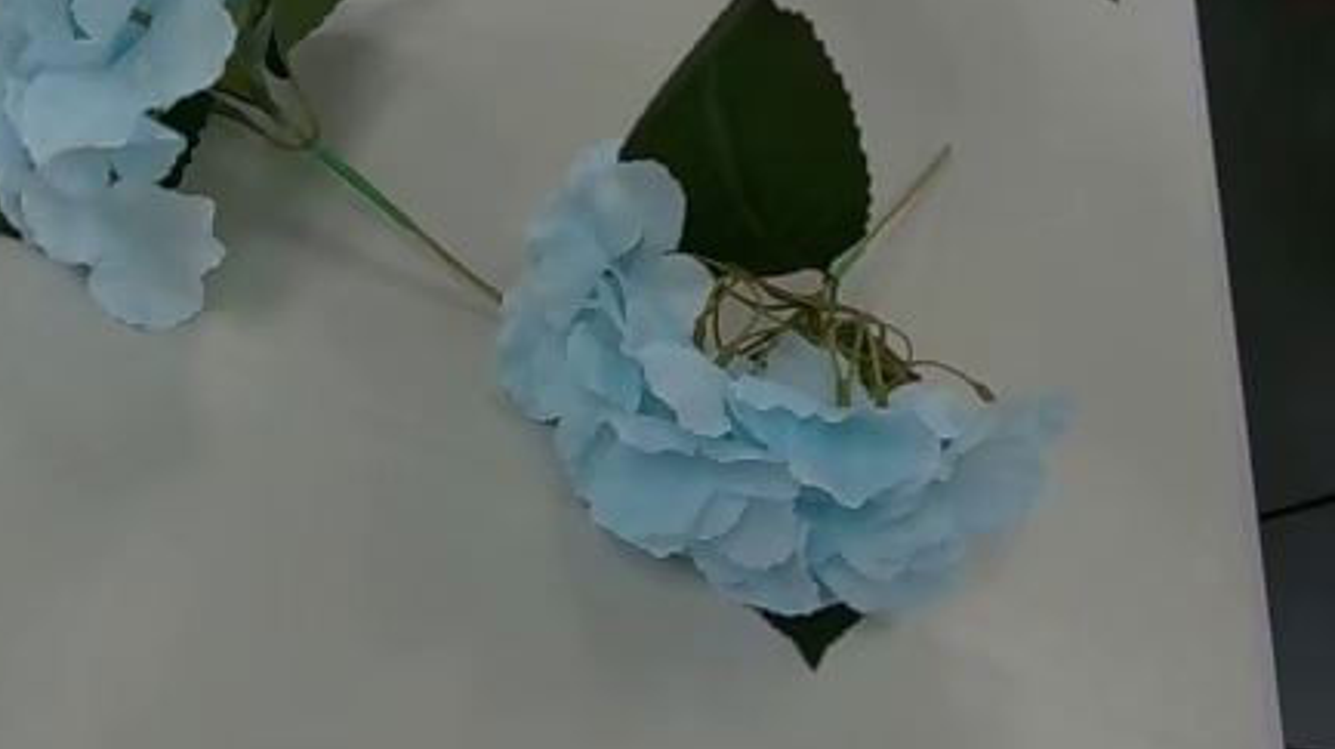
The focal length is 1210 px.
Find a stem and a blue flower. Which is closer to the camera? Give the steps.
Stem: pixel (365, 189), depth: about 41.2 cm
Blue flower: pixel (602, 328), depth: about 37.0 cm
Compare the depths: 37.0 < 41.2
Closer: blue flower
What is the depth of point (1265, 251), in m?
2.009
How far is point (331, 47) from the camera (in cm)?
45.0
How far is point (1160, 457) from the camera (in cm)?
49.5
